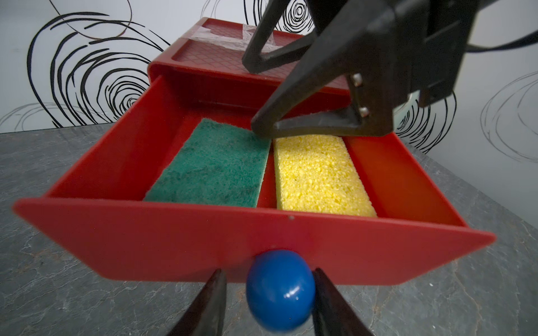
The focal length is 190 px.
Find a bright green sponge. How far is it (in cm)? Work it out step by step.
Pixel: (213, 174)
Edge pixels: (173, 159), (262, 180)
Span in pixels = √((262 - 173)² + (180 - 159)²) = 91 px
Actual span ≈ 6.7 cm
Distance from the camera = focal length × actual span / span in pixels = 190 × 6.7 / 91 = 14.0 cm
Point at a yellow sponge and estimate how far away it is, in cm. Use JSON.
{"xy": [318, 181], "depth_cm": 14.3}
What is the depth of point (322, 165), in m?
0.157
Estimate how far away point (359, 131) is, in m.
0.107
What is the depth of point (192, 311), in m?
0.067
